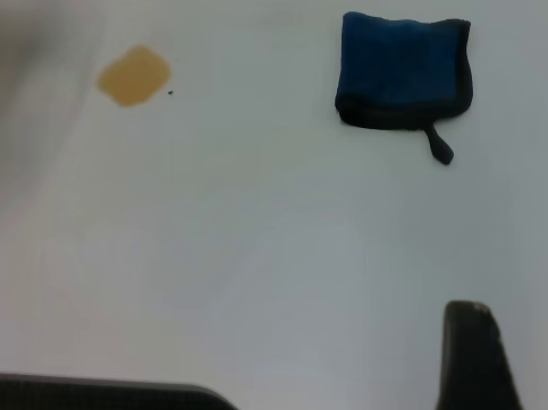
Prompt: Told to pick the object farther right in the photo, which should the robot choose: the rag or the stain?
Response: the rag

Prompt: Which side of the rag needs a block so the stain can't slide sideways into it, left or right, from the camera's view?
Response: left

